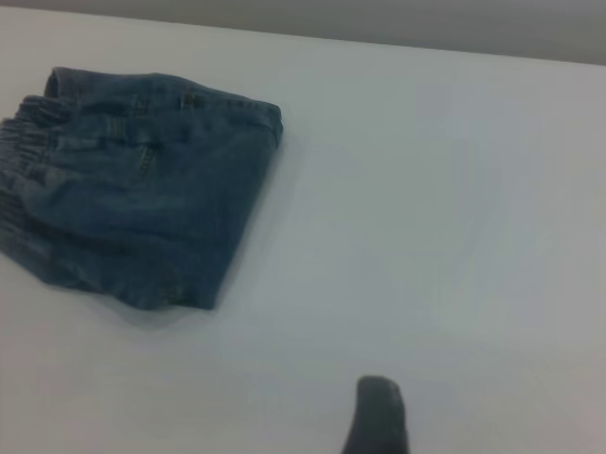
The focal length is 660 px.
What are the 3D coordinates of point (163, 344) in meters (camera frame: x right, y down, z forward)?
(-0.104, 0.087, 0.491)

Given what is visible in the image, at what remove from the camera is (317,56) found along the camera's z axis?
0.752 metres

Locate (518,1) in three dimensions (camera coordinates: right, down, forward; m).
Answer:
(0.248, -0.260, 0.772)

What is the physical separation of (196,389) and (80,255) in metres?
0.133

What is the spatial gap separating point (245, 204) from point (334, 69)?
25.2cm

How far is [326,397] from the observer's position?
1.521 feet

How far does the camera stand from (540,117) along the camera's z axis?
26.17 inches

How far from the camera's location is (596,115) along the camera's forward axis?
66.0cm

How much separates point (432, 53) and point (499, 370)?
0.404m

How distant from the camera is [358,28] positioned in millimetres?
840

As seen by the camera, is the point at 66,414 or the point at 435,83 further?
the point at 435,83

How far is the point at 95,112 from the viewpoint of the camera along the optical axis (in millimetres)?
597

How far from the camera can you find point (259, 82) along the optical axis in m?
0.723

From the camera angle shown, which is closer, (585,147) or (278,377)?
(278,377)

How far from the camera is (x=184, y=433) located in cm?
44.7

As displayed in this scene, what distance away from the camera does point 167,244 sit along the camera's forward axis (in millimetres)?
497

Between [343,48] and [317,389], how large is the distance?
0.437 metres

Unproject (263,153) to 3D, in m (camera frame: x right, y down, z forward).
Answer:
(-0.035, -0.066, 0.590)

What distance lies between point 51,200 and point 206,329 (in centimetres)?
14.7

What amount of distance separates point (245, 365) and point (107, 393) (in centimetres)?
9.8
